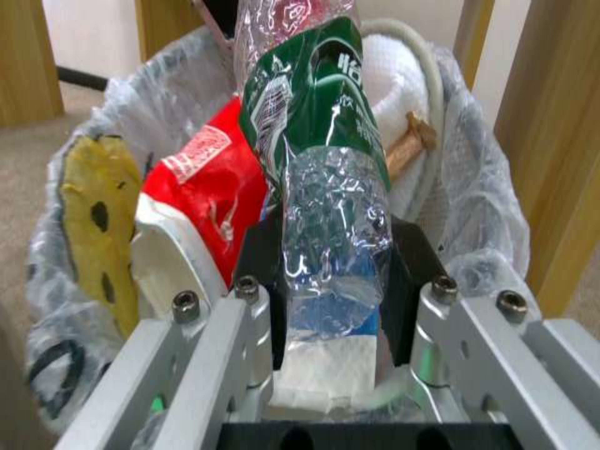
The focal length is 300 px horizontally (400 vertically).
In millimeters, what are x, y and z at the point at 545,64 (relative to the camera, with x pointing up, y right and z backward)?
(155, 321, -394)

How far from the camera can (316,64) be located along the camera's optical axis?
0.126m

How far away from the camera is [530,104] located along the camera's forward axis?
41.7cm

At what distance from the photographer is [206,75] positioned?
0.856 feet

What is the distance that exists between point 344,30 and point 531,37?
1.614ft

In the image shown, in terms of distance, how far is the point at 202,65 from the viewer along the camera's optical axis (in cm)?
25.8

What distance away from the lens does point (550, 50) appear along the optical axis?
38.6 cm

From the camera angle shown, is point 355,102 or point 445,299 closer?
point 445,299

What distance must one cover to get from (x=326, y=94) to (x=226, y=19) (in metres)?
0.153

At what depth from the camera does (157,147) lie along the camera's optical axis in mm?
247

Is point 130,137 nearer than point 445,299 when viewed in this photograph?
No

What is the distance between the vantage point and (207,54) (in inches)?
10.13

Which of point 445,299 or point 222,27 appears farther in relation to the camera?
point 222,27

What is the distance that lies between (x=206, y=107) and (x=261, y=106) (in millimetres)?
154

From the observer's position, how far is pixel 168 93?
24.7 centimetres

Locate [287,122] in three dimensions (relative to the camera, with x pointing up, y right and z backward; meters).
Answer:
(0.031, -0.006, -0.126)

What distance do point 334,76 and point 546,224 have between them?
305 millimetres

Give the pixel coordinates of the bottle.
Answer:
(335,250)
